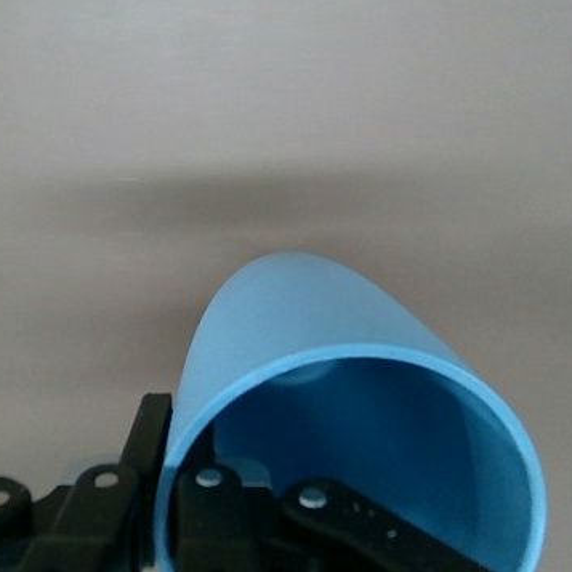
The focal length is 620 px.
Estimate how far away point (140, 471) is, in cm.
12.5
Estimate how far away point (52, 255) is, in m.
0.340
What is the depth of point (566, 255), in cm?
33.9
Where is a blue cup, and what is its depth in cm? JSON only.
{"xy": [316, 380], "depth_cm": 23.2}
